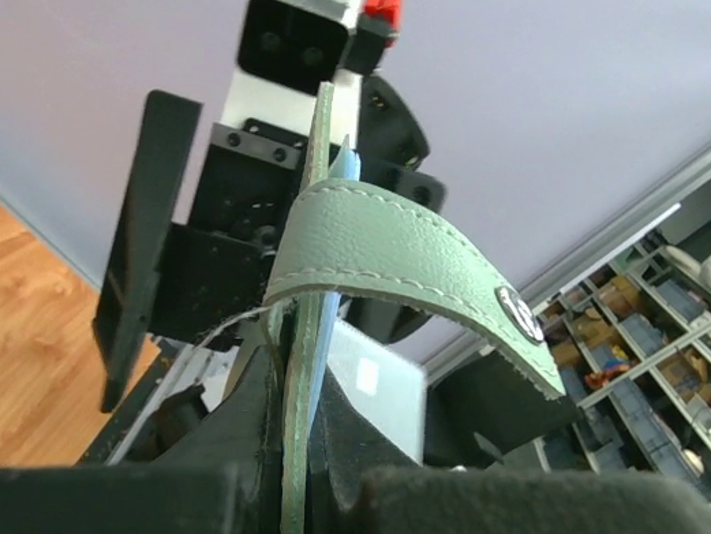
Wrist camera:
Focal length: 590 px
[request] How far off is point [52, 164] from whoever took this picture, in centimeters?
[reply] approx. 87 centimeters
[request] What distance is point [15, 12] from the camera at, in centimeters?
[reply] approx. 79 centimeters
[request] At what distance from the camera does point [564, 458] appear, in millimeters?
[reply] approx. 5161 millimeters
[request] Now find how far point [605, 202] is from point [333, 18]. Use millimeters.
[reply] approx. 727 millimeters
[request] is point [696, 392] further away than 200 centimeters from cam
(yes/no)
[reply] yes
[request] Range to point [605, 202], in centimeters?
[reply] approx. 86 centimeters
